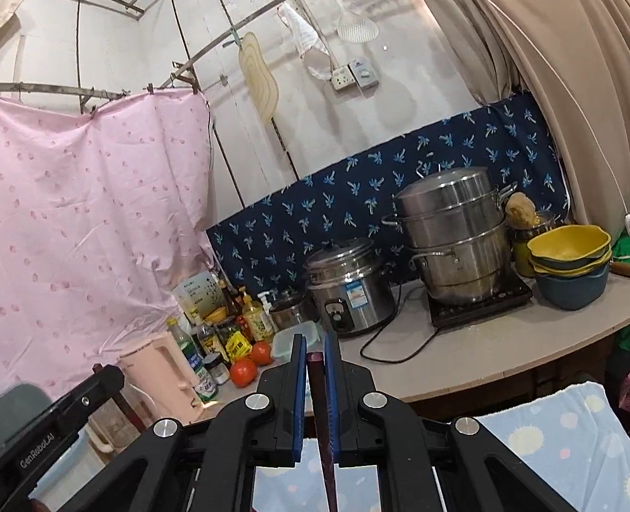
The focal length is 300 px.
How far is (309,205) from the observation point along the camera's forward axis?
1104 millimetres

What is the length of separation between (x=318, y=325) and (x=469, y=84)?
3.594ft

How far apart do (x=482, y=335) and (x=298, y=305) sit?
0.661 m

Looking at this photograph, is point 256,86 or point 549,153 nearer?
point 549,153

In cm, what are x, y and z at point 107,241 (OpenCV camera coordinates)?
(-67.4, -5.6, 79.7)

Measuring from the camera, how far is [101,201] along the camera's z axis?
81.1cm

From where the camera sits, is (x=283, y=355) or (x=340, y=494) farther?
(x=283, y=355)

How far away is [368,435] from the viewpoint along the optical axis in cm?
6.6

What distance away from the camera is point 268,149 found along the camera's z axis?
3.978 feet

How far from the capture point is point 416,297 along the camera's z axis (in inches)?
37.99

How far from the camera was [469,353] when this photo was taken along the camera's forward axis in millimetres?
561

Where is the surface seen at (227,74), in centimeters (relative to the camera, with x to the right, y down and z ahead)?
(-40.8, -85.5, 116.3)

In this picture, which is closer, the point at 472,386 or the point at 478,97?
the point at 472,386

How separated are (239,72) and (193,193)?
23.59 inches

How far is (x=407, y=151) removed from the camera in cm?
95.1

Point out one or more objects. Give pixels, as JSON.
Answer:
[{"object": "dark chopstick", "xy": [328, 456]}]

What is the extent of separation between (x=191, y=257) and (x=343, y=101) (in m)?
0.893

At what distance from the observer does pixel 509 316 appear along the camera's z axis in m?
0.609
